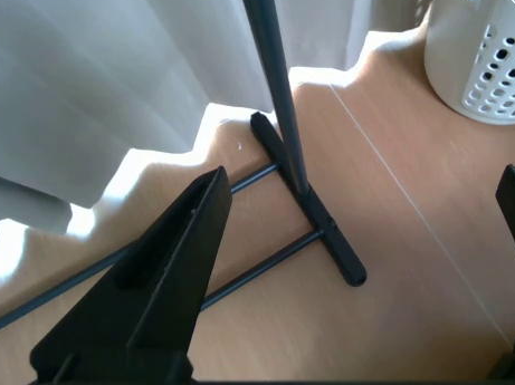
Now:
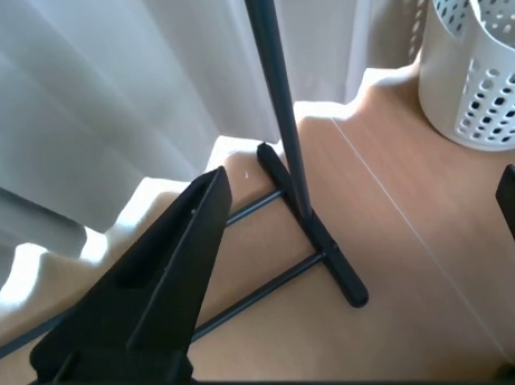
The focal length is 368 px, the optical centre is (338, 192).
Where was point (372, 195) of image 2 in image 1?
[373, 170]
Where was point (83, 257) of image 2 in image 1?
[69, 232]
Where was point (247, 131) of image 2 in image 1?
[239, 98]
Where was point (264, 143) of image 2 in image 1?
[258, 112]
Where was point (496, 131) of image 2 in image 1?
[507, 104]
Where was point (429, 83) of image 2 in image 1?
[436, 48]
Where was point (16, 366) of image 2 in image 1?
[6, 341]
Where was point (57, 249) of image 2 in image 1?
[41, 226]
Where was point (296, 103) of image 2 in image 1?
[292, 69]
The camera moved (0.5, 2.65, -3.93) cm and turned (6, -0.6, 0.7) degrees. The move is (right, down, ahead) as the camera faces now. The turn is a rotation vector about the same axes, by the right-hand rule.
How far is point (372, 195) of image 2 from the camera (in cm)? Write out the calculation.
In image 1: (373, 170)
Lens distortion: small
With the camera's turn undone = (373, 170) rotated by (-6, 0.6, -0.7) degrees = (377, 208)
Parallax in y = 208 − 195 = 13 px
Pixels from centre = 208 − 192 = 16 px
Depth = (focal length × move down − pixels from centre × move ahead) ÷ parallax = (368 × 2.65 − 16 × (-3.93)) ÷ 13 = (975.2 − (-62.88)) ÷ 13 = 1038.08 ÷ 13 = 79.9 cm
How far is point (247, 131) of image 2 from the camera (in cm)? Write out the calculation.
In image 1: (239, 98)
Lens distortion: small
With the camera's turn undone = (239, 98) rotated by (-6, 0.6, -0.7) degrees = (244, 139)
Parallax in y = 139 − 131 = 8 px, too small to triangulate
Depth ≈ 78.8 cm
